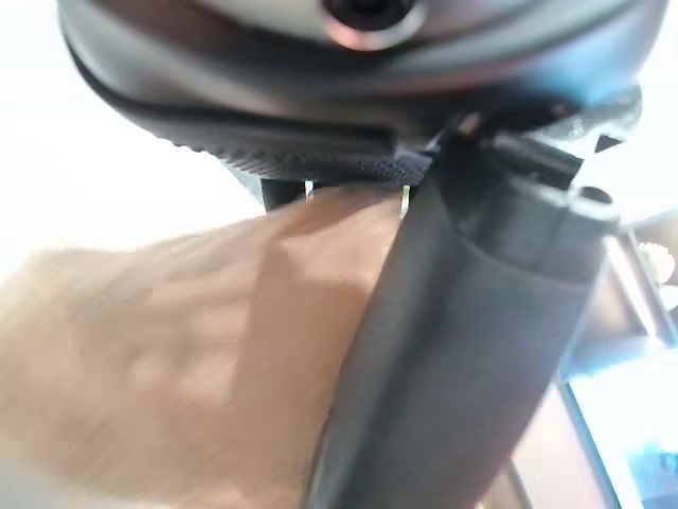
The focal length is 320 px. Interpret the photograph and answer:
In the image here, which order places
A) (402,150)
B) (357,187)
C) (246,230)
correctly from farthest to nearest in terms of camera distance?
1. (246,230)
2. (357,187)
3. (402,150)

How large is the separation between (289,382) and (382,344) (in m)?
0.045

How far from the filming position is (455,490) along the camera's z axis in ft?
0.239

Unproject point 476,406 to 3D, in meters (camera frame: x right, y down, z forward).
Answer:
(0.025, 0.029, 0.067)

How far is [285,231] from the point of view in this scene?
10.0 cm

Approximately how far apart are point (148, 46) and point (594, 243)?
79 millimetres

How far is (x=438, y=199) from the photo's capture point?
2.36 inches

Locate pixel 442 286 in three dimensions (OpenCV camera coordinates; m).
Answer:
(0.018, 0.004, 0.064)

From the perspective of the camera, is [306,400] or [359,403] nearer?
[359,403]

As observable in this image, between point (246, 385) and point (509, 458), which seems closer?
point (509, 458)

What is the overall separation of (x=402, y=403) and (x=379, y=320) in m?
0.019

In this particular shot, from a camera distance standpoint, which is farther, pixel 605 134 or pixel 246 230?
pixel 246 230

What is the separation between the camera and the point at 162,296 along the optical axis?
115mm

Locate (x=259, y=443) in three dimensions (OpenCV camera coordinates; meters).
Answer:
(-0.031, 0.058, 0.104)

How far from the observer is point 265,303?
10.5 centimetres

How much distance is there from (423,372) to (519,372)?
0.062 feet

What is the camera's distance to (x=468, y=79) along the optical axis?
49 millimetres

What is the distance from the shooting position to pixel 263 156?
0.065 meters

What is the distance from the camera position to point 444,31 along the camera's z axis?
44mm

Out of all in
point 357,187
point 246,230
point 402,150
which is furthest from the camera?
point 246,230

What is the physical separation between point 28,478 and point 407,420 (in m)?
0.144

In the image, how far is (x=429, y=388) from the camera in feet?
0.225
